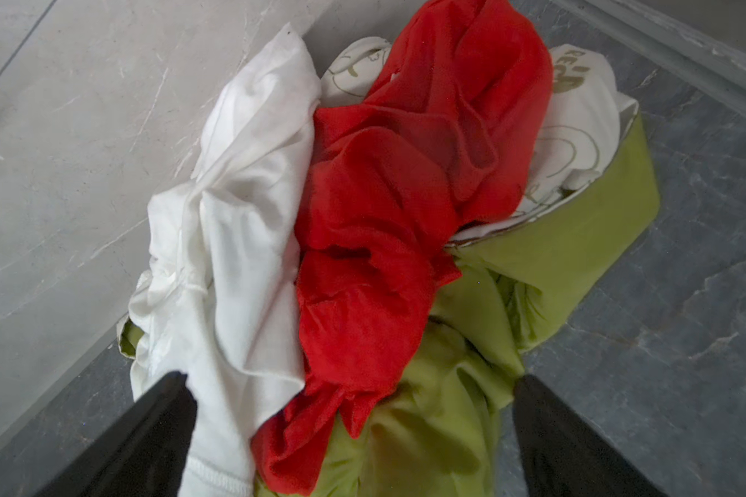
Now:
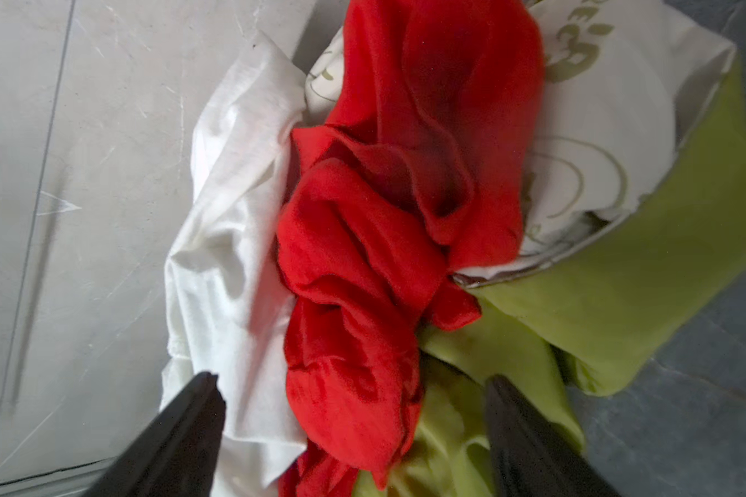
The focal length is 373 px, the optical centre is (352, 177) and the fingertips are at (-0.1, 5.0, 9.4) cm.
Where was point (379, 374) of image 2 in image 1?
[409, 293]
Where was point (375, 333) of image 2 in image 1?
[411, 258]
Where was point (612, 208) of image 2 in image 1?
[590, 170]
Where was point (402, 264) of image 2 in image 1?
[432, 209]
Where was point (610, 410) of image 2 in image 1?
[535, 364]
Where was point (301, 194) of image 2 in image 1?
[349, 148]
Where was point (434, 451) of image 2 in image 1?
[418, 386]
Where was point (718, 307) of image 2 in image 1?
[608, 282]
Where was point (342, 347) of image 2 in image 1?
[368, 278]
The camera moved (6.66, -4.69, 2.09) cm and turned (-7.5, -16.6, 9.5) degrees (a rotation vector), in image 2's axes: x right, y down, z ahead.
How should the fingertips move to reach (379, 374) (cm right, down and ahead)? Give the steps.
In image 1: (409, 293)
Lens distortion: small
Without the rotation = (409, 293) rotated by (7.5, 16.6, -9.5) degrees = (540, 229)
Shift in x = 540 − 379 = 161 px
Pixels from centre = 540 − 352 = 188 px
Depth = (focal length × move right − pixels from centre × move ahead) ÷ shift = (373 × 6.66 − 188 × 2.09) ÷ 161 = (2484.18 − 392.92) ÷ 161 = 2091.26 ÷ 161 = 13.0 cm
Right of the camera ≈ 0.9 cm
Down from the camera ≈ 6.4 cm
Offset = (right, down, depth) − fingertips = (0.9, 6.4, 13.0) − (-0.1, 5.0, 9.4) = (1.0, 1.4, 3.6) cm
Between the fingers? no
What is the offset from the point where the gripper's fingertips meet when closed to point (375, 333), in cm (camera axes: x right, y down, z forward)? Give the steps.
In image 1: (411, 258)
Lens distortion: small
Without the rotation = (411, 258) rotated by (7.5, 16.6, -9.5) degrees = (538, 192)
Shift in x = 538 − 375 = 163 px
Pixels from centre = 538 − 352 = 186 px
Depth = (focal length × move right − pixels from centre × move ahead) ÷ shift = (373 × 6.66 − 186 × 2.09) ÷ 163 = (2484.18 − 388.74) ÷ 163 = 2095.44 ÷ 163 = 12.9 cm
Right of the camera ≈ 0.8 cm
Down from the camera ≈ 5.0 cm
Offset = (right, down, depth) − fingertips = (0.8, 5.0, 12.9) − (-0.1, 5.0, 9.4) = (0.9, 0.0, 3.5) cm
Between the fingers? no
